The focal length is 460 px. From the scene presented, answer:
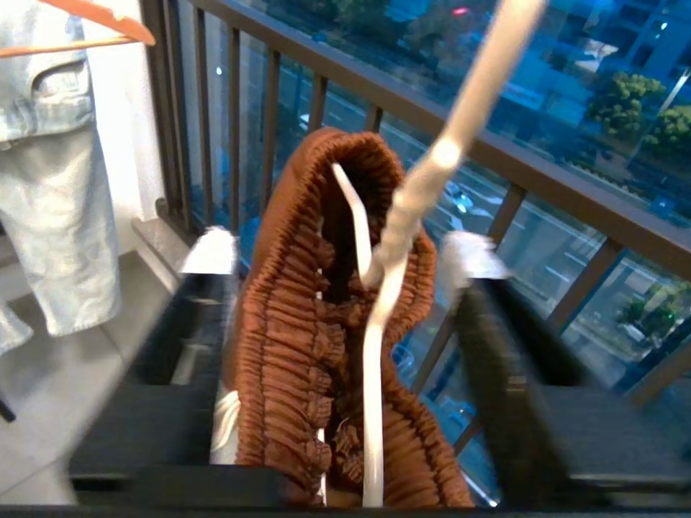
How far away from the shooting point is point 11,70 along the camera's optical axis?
688mm

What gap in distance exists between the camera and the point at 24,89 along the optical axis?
2.333 ft

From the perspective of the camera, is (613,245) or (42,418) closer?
(613,245)

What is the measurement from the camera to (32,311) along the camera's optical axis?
1.638m

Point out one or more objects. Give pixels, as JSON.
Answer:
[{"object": "waistband", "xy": [286, 346]}, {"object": "hanger wire", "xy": [372, 379]}]

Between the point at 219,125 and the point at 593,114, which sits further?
the point at 219,125

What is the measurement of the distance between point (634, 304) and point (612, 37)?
1.049 feet

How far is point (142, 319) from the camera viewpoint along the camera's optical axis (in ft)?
5.474

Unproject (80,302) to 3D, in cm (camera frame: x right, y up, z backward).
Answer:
(-67.6, -11.2, -112.0)

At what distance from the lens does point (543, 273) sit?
686 millimetres

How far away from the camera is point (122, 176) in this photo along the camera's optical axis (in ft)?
5.032

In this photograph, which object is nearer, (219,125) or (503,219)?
(503,219)

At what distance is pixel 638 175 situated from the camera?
572 mm

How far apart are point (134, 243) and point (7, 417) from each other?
2.486ft

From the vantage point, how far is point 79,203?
3.004 ft

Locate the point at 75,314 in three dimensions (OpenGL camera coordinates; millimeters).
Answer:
(-699, -145, -1134)

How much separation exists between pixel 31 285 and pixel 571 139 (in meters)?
1.131

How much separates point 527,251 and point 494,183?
0.364 ft
